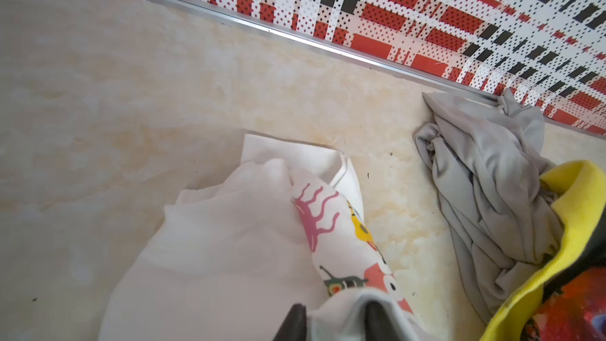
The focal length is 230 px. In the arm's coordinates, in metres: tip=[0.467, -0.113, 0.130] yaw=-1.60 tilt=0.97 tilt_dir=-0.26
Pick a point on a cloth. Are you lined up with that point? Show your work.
Cloth: pixel (604, 310)
Spot straight below the gripper: (289, 314)
Error right in the picture ≈ 0.216 m
Error up in the picture ≈ 0.000 m
Picture right, in the arm's axes = (cos(yaw), sin(yaw)) = (cos(-1.60), sin(-1.60)) = (-0.029, -1.000)
Picture up, in the arm's axes = (-sin(yaw), cos(yaw)) = (1.000, -0.029)
Move = error right × picture right + error up × picture up = 0.216 × (-0.029, -1.000) + 0.000 × (1.000, -0.029) = (-0.006, -0.216) m
New position = tip + move = (0.467, -0.113) + (-0.006, -0.216) = (0.461, -0.329) m
Length of the move = √((-0.006)² + (-0.216)²) = 0.216 m
Lined up (within 0.02 m)? 0.216 ≥ 0.02, so no
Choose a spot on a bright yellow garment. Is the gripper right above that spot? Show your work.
Bright yellow garment: pixel (577, 180)
Spot straight below the gripper: (289, 314)
Error right in the picture ≈ 0.238 m
Error up in the picture ≈ 0.100 m
Picture right, in the arm's axes = (cos(yaw), sin(yaw)) = (cos(-1.60), sin(-1.60)) = (-0.029, -1.000)
Picture up, in the arm's axes = (-sin(yaw), cos(yaw)) = (1.000, -0.029)
Move = error right × picture right + error up × picture up = 0.238 × (-0.029, -1.000) + 0.100 × (1.000, -0.029) = (0.093, -0.241) m
New position = tip + move = (0.467, -0.113) + (0.093, -0.241) = (0.560, -0.354) m
Length of the move = √(0.093² + (-0.241)²) = 0.258 m
Lined up (within 0.02 m)? 0.258 ≥ 0.02, so no
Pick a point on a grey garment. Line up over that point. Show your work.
Grey garment: pixel (480, 145)
Spot straight below the gripper: (289, 314)
Error right in the picture ≈ 0.192 m
Error up in the picture ≈ 0.156 m
Picture right, in the arm's axes = (cos(yaw), sin(yaw)) = (cos(-1.60), sin(-1.60)) = (-0.029, -1.000)
Picture up, in the arm's axes = (-sin(yaw), cos(yaw)) = (1.000, -0.029)
Move = error right × picture right + error up × picture up = 0.192 × (-0.029, -1.000) + 0.156 × (1.000, -0.029) = (0.150, -0.197) m
New position = tip + move = (0.467, -0.113) + (0.150, -0.197) = (0.617, -0.310) m
Length of the move = √(0.150² + (-0.197)²) = 0.248 m
Lined up before the move (within 0.02 m)? 0.248 ≥ 0.02, so no
